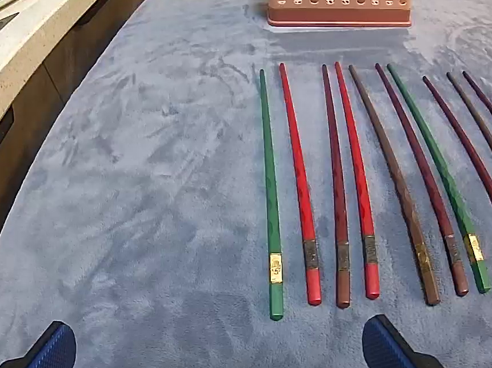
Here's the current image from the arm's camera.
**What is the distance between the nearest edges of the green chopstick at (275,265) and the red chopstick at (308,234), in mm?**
13 millimeters

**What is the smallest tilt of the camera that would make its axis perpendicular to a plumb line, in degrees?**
50°

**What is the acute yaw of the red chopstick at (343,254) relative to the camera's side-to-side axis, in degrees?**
85°

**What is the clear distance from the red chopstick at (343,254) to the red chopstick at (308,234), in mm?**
10 millimeters

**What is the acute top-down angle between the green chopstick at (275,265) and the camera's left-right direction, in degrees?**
89°

